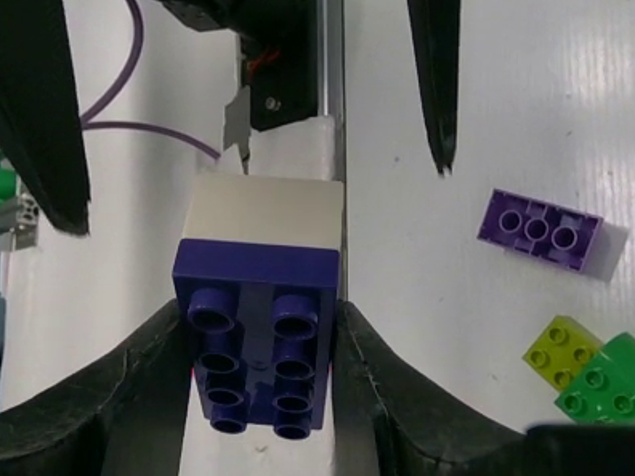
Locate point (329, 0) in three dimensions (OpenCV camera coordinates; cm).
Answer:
(0.9, -18.9, 50.1)

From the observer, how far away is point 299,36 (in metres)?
0.511

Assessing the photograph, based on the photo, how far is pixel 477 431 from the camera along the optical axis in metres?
0.075

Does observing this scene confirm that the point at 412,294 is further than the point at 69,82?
Yes

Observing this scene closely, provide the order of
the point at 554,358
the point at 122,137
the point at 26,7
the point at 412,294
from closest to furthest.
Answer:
the point at 26,7
the point at 554,358
the point at 412,294
the point at 122,137

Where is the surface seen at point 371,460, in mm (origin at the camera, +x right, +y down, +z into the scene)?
(6, 26, 74)

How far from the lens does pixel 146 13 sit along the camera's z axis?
0.708m

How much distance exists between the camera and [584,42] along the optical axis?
1.210 feet

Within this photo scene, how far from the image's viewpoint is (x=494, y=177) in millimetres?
395

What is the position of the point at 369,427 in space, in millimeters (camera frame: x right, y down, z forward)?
(6, 23, 79)

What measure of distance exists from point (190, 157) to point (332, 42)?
0.660 ft

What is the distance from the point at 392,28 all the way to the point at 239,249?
383mm

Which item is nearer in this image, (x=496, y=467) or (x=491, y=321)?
(x=496, y=467)

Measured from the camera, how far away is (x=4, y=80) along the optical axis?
12.2 cm

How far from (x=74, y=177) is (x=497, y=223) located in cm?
27.6

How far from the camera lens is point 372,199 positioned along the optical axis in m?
0.457

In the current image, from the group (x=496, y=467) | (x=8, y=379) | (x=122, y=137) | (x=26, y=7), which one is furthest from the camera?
(x=8, y=379)

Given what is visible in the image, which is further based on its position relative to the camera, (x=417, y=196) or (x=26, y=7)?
(x=417, y=196)

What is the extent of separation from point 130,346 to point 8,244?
870 mm

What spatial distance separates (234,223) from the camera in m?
0.125

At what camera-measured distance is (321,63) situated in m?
0.494

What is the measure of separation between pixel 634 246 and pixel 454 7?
269 mm

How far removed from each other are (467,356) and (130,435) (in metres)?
0.330
